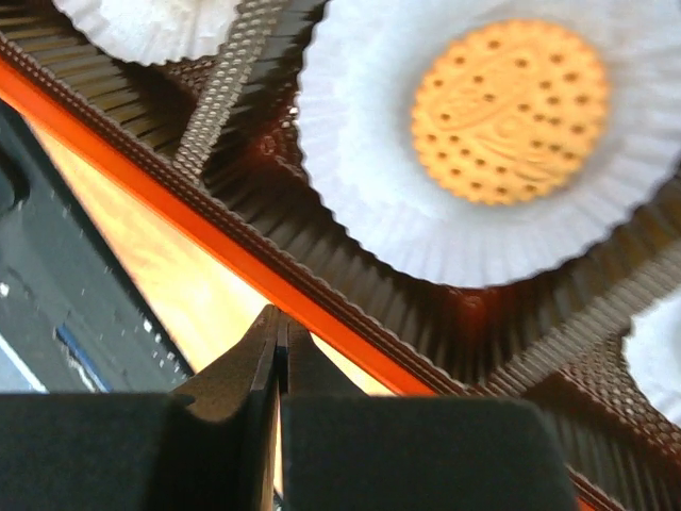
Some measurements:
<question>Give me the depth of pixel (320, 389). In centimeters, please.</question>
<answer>7.9 cm, roughly.</answer>
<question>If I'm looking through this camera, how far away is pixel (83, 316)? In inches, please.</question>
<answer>It's 9.4 in away.</answer>
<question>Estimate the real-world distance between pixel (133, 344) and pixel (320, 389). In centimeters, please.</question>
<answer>Close to 19.4 cm.</answer>
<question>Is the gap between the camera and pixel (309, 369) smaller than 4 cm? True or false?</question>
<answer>false</answer>
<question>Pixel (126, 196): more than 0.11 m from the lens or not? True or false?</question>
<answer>true</answer>
